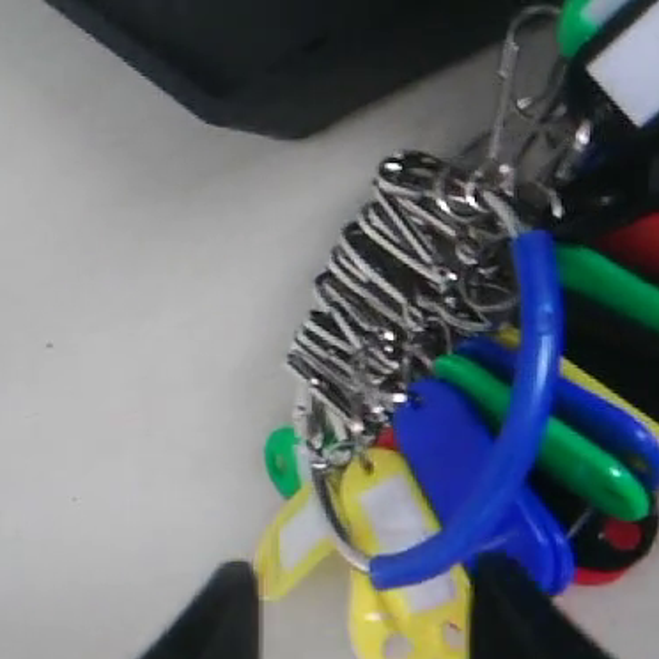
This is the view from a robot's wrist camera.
### left or right for the yellow plastic tag near [410, 612]
Use a full sentence. If it isn't there, say N/A.
From the hand's current position, the yellow plastic tag near [410, 612] is to the right.

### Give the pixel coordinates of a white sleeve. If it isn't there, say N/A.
N/A

### Where in the image do you see a can, and how far from the camera (in cm)? If it isn't there, say N/A.
N/A

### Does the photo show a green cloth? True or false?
false

